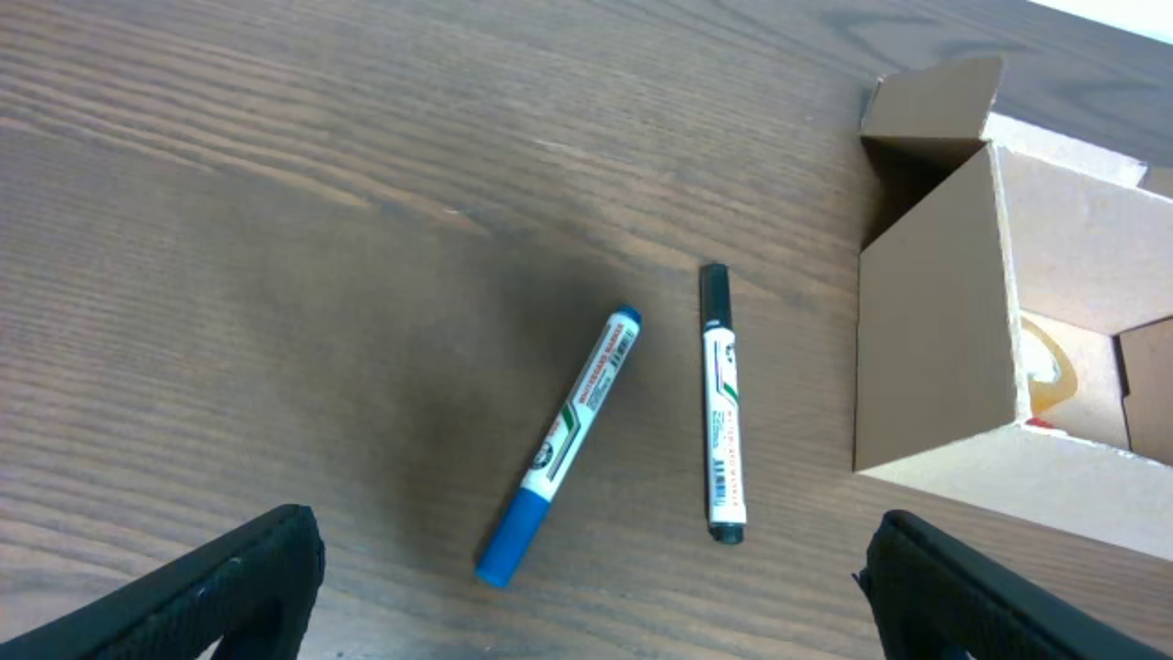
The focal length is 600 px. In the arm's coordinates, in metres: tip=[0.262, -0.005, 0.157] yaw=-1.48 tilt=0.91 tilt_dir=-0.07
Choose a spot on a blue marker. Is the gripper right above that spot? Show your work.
Blue marker: at (523, 519)
Spot straight below the gripper: (505, 581)
Gap right in the image: about 0.006 m
Gap up in the image: about 0.024 m
Image right, in the arm's axes = (cos(yaw), sin(yaw)) = (cos(-1.48), sin(-1.48)) = (0.091, -0.996)
Image up, in the arm's axes = (-sin(yaw), cos(yaw)) = (0.996, 0.091)
Move = gap right * image right + gap up * image up = 0.006 * (0.091, -0.996) + 0.024 * (0.996, 0.091) = (0.024, -0.004) m
Target = tip + move = (0.262, -0.005) + (0.024, -0.004) = (0.286, -0.009) m
Length of the move = sqrt(0.024^2 + (-0.004)^2) = 0.024 m
Lined up (within 0.02 m)? 0.024 >= 0.02, so no
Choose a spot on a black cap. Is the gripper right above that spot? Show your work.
Black cap: at (715, 274)
Spot straight below the gripper: (505, 581)
Gap right in the image: about 0.100 m
Gap up in the image: about 0.153 m
Image right, in the arm's axes = (cos(yaw), sin(yaw)) = (cos(-1.48), sin(-1.48)) = (0.091, -0.996)
Image up, in the arm's axes = (-sin(yaw), cos(yaw)) = (0.996, 0.091)
Move = gap right * image right + gap up * image up = 0.100 * (0.091, -0.996) + 0.153 * (0.996, 0.091) = (0.161, -0.086) m
Target = tip + move = (0.262, -0.005) + (0.161, -0.086) = (0.423, -0.091) m
Length of the move = sqrt(0.161^2 + (-0.086)^2) = 0.183 m
Lined up (within 0.02 m)? 0.183 >= 0.02, so no
